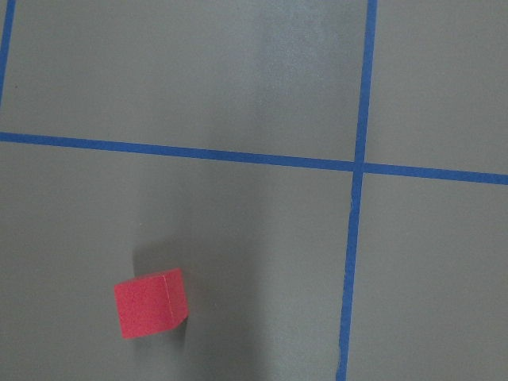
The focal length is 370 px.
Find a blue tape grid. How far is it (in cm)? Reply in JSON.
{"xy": [359, 167], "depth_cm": 38.2}
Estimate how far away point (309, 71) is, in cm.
39.0
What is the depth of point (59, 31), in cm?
41.1
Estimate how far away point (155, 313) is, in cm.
33.3
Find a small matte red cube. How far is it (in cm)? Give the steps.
Pixel: (151, 301)
Edge pixels: (118, 310), (185, 297)
Span in pixels = sqrt((185 - 118)^2 + (310 - 297)^2) = 68 px
Actual span: about 6.6 cm
Depth = focal length * actual span / span in pixels = 370 * 6.6 / 68 = 35.9 cm
